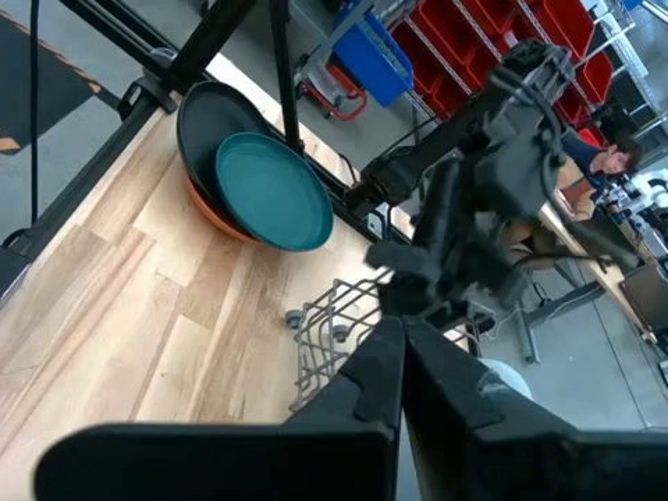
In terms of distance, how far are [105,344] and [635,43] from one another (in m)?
5.41

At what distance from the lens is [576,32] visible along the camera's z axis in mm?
3181

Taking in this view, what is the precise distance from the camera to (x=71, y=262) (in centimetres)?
44.6

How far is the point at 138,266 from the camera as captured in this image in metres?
0.49

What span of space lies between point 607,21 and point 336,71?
7.446ft

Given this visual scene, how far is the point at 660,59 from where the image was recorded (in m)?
4.26

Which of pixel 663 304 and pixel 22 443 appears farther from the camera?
pixel 663 304

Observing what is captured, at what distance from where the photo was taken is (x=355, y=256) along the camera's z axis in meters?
0.80

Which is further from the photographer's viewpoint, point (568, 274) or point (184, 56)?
point (568, 274)

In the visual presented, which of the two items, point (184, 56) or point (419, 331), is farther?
point (184, 56)

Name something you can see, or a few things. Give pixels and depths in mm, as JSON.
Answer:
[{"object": "orange-red plate", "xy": [208, 212], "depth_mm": 570}]

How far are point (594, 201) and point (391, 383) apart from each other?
3240 mm

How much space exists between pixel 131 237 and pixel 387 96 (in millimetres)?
2327

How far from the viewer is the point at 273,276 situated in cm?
62.8

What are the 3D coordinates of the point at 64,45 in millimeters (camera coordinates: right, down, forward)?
(-941, -719, 1617)

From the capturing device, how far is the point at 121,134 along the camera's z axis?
574 millimetres

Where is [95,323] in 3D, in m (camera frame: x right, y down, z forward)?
(-0.223, 0.069, 0.431)

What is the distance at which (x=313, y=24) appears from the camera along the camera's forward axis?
7.838 ft
